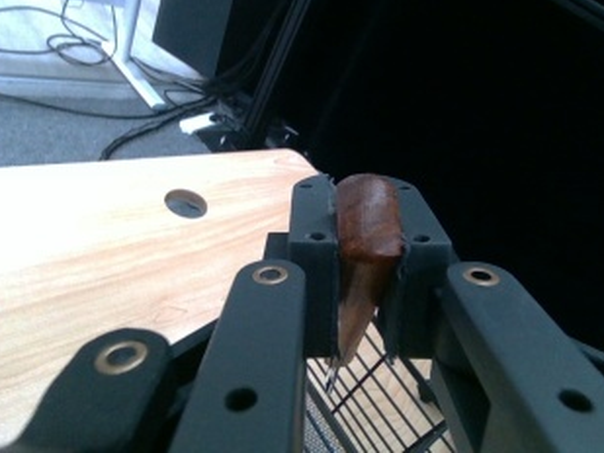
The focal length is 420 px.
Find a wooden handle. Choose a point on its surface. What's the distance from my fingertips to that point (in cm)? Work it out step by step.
Where the fingertips would meet: pixel (363, 243), depth ≈ 11.2 cm
Wooden handle: pixel (368, 225), depth ≈ 9.0 cm
Ahead = object depth − fingertip depth = 9.0 − 11.2 = -2.2 cm
Right of the fingertips ≈ -0.1 cm
Down from the fingertips ≈ -0.5 cm
Straight-line distance = √(ahead² + right² + down²) = √((-2.2)² + (-0.1)² + (-0.5)²) = 2.3 cm
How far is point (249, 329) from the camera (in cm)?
6.2
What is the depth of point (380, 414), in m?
0.396
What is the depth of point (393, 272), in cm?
8.8
